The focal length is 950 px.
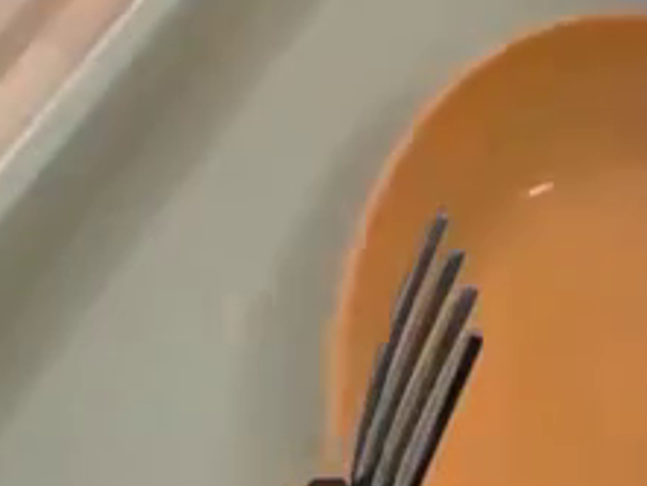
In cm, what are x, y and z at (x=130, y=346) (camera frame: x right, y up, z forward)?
(-4.9, -2.7, 23.9)

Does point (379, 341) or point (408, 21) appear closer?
point (379, 341)

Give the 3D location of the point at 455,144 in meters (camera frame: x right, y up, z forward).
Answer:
(0.036, 0.026, 0.270)

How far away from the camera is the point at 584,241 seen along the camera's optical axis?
0.995ft

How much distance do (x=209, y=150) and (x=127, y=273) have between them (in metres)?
0.04

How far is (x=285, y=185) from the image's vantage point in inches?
10.62

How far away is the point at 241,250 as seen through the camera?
0.850 ft

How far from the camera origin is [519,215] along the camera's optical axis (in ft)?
0.96

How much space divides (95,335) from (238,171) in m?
0.06

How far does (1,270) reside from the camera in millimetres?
219

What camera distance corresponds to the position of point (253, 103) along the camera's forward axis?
27.3cm

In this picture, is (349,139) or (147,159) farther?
(349,139)

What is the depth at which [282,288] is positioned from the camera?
0.26m

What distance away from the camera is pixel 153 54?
24.8 cm

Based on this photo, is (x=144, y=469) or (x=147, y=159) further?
(x=147, y=159)

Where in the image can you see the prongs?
(420, 355)

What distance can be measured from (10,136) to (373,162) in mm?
103

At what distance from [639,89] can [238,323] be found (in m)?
0.15
